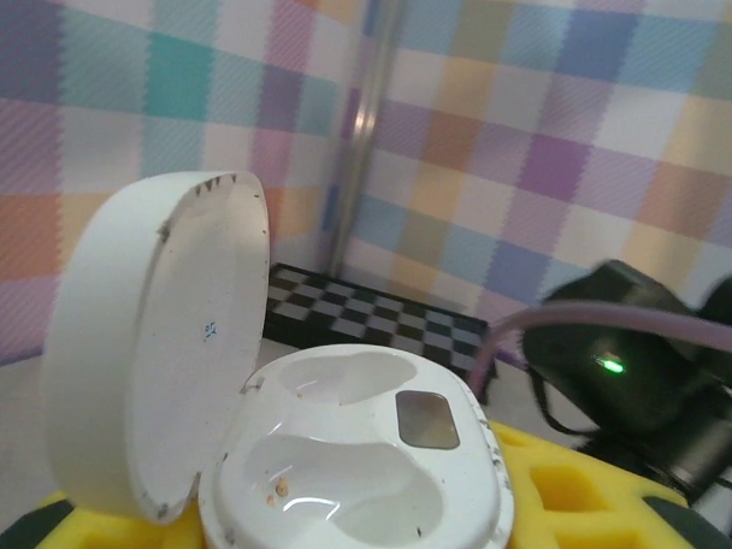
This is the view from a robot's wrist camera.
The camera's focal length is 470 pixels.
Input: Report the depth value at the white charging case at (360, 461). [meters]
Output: 0.062
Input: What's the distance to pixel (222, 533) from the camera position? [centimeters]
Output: 5.2
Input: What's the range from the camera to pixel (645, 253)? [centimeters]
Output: 68.5
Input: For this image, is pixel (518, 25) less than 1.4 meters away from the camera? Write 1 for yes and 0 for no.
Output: 1
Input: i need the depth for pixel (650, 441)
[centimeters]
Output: 23.7
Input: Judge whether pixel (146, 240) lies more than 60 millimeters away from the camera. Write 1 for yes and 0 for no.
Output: 0
